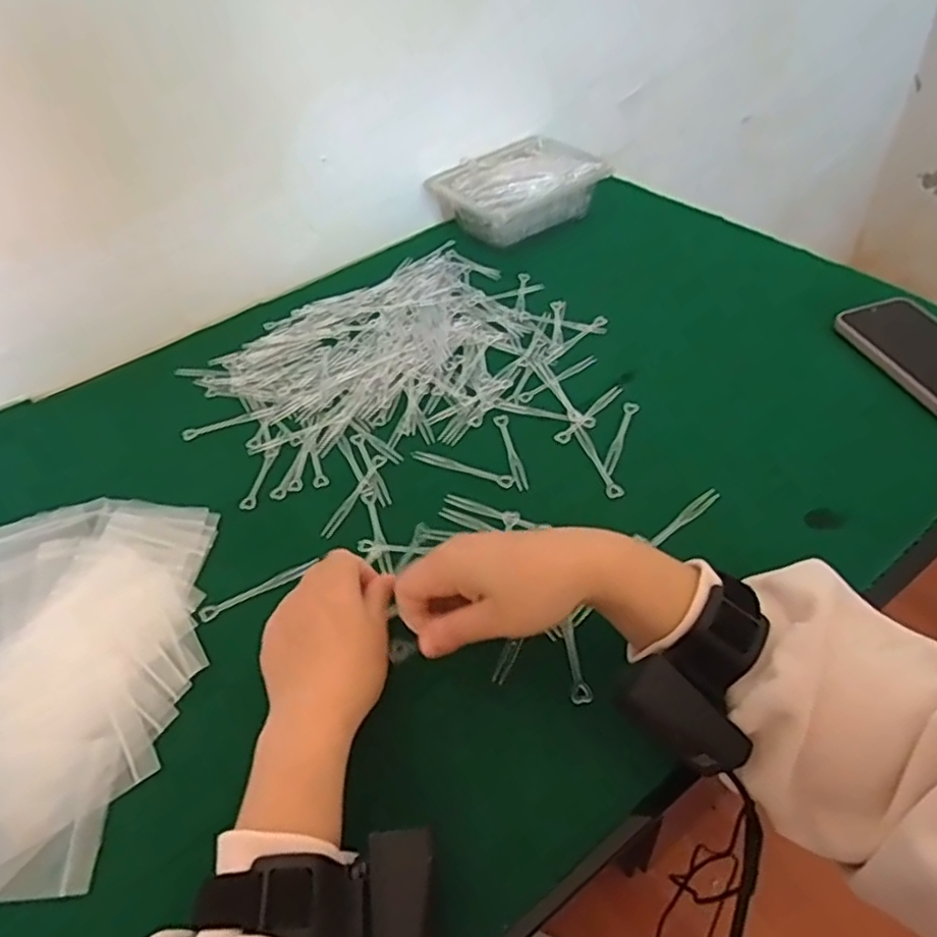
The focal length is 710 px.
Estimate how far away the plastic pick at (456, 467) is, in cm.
56.6
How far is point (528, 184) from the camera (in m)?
0.784
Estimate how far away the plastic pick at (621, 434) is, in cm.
57.5
